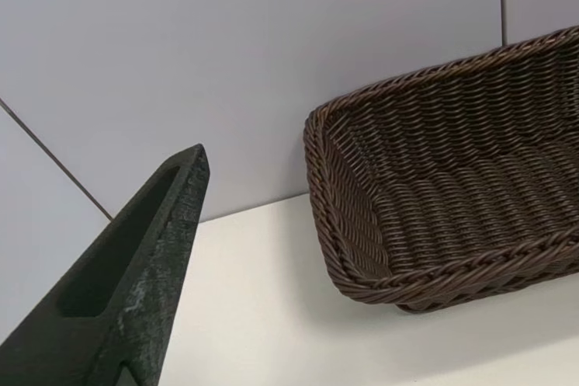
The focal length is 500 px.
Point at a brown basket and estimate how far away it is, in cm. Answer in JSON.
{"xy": [449, 148], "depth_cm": 46.2}
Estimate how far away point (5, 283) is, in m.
0.352
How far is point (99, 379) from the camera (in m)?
0.066
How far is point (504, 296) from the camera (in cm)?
38.5
